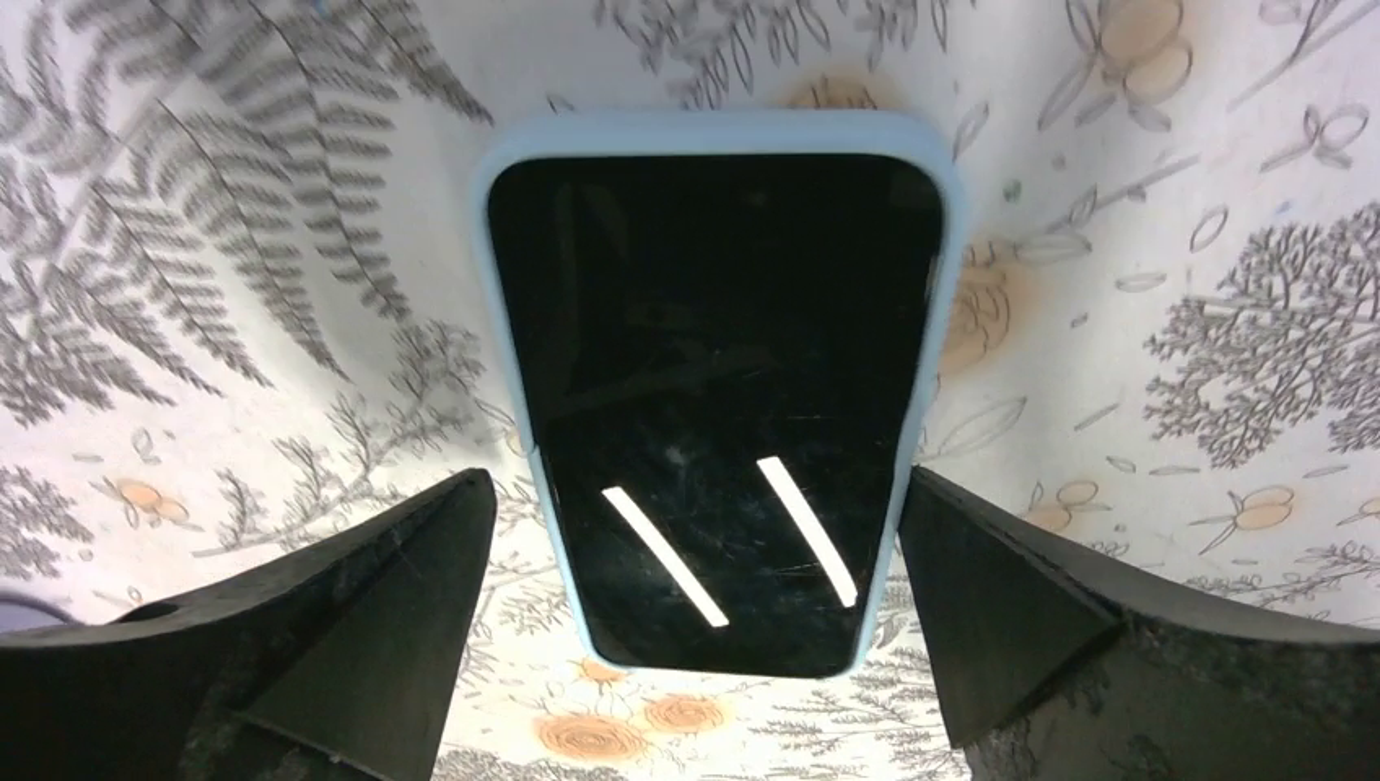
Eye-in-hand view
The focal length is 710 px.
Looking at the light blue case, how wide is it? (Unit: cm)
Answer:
7.8 cm.
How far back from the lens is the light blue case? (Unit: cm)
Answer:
12.8 cm.
